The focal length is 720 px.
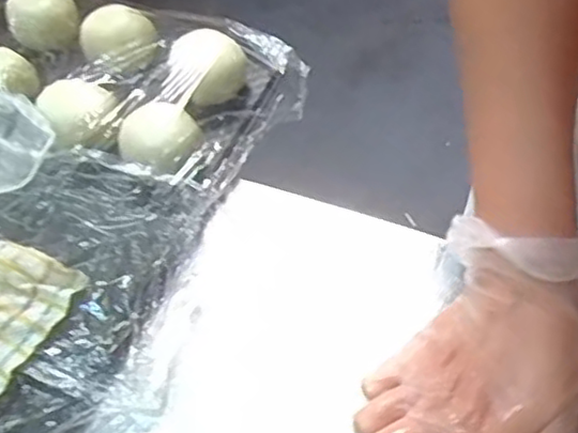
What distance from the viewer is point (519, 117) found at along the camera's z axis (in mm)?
331

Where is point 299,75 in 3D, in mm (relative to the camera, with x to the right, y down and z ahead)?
(8, -100, 518)

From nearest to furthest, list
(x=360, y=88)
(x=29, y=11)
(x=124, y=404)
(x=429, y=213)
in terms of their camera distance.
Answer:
(x=124, y=404) < (x=29, y=11) < (x=429, y=213) < (x=360, y=88)

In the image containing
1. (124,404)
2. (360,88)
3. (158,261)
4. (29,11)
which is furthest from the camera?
(360,88)

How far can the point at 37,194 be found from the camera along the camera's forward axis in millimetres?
439

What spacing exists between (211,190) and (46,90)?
133 mm

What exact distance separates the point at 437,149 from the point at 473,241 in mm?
1308

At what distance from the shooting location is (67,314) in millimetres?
401

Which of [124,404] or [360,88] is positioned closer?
[124,404]

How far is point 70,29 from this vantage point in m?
0.548

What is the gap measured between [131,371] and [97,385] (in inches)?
0.70

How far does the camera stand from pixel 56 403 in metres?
0.385

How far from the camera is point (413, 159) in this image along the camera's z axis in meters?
1.575

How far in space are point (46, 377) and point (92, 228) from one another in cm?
8.7

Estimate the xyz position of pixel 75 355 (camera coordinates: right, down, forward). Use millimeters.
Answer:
(-112, 74, 396)

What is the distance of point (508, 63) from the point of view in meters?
0.329

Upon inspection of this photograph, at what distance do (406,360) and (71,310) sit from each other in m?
0.182

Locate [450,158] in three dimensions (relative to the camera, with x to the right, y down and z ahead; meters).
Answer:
(0.356, -0.128, 1.579)

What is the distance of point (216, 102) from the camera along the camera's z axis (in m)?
0.494

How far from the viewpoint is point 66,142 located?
1.491 ft

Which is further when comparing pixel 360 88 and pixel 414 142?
pixel 360 88

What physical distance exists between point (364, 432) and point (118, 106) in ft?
0.872

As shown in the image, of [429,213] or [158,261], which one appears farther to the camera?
[429,213]
